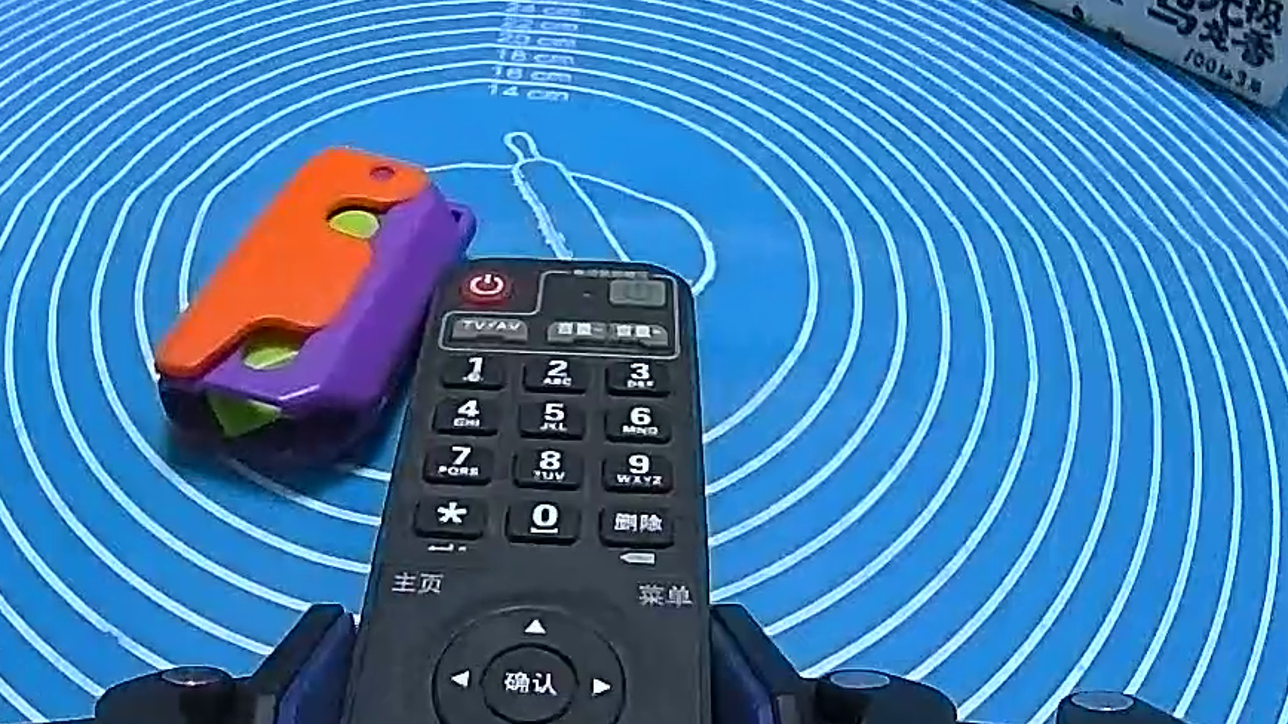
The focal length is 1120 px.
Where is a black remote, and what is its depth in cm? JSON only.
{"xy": [537, 567], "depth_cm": 14.1}
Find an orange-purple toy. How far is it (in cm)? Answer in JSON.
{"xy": [313, 301], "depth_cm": 19.5}
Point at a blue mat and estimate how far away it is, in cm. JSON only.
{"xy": [1055, 377], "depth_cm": 21.3}
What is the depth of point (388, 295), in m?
0.20
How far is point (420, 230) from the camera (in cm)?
21.2
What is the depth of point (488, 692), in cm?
12.5
